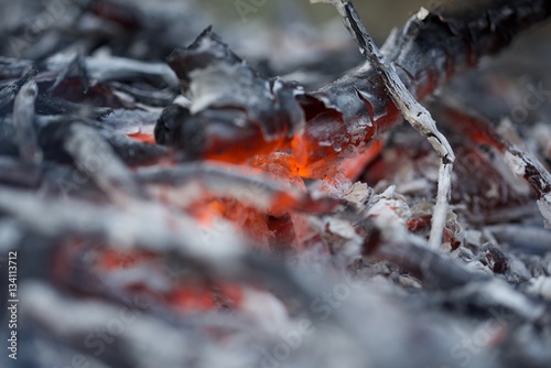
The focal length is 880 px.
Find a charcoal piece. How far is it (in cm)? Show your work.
Location: (236, 87)
Edge pixels: (174, 51), (302, 127)
Size in the image = √((302 − 174)² + (127 − 51)²) = 149 px
Physical size ≈ 5.0 cm
Distance = focal length × physical size ÷ size in the image = 880 × 5.0 ÷ 149 = 29.5 cm
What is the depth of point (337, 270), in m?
0.29
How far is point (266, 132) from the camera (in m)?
0.29
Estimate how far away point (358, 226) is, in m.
0.30
